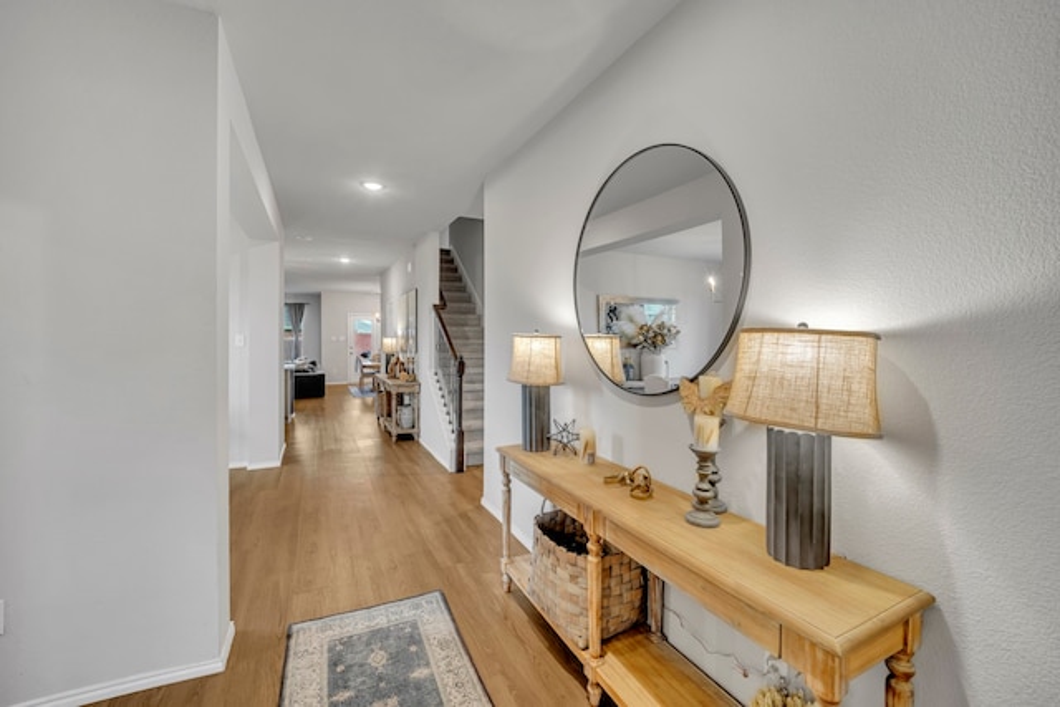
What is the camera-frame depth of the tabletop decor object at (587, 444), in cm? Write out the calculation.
Opposite edges: (587, 428), (587, 463)
Physical size parallel to the image plane ≈ 16.7 cm
Apparent size = 463 - 428 = 35 px
Focal length ≈ 440 px
Distance from the camera = focal length · physical size / apparent size = 440 · 16.7 / 35 = 209.9 cm
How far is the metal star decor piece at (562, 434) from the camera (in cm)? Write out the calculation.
Opposite edges: (573, 419), (573, 455)
Physical size parallel to the image plane ≈ 19.1 cm
Apparent size = 455 - 419 = 36 px
Distance from the camera = focal length · physical size / apparent size = 440 · 19.1 / 36 = 233.4 cm
